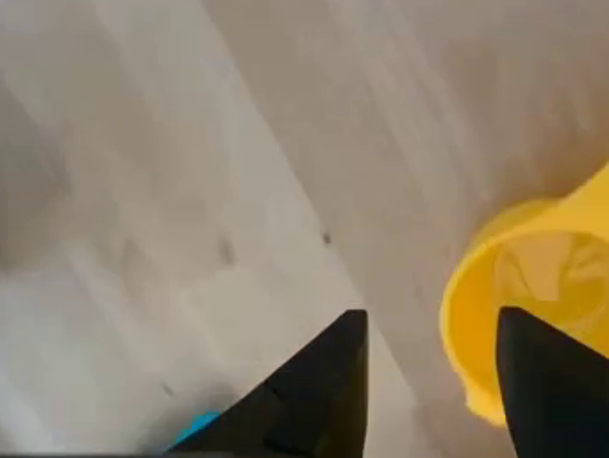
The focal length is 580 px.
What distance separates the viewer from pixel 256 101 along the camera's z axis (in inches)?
9.46

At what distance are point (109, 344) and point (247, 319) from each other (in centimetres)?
8.8

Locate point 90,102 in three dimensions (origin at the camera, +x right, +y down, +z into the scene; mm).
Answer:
(-94, -56, 272)

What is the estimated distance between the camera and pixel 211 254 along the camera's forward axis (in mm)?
277

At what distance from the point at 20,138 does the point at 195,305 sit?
0.375ft

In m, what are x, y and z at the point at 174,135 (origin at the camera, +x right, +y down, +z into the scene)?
(-0.055, -0.041, 0.261)

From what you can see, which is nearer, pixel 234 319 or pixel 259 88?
pixel 259 88

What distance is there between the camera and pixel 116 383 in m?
0.332

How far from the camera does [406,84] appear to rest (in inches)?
8.44

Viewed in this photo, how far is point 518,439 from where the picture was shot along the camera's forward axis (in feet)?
0.291

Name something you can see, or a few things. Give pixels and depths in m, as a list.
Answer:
- yellow measuring cup (592,279): 0.211 m

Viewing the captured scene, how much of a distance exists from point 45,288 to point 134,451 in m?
0.107

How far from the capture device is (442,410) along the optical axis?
0.847 feet

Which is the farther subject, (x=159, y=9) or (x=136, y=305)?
(x=136, y=305)

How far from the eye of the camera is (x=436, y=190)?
0.224 meters

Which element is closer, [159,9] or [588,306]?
[588,306]

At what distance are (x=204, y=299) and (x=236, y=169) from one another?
0.232 ft

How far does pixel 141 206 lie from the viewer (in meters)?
0.282
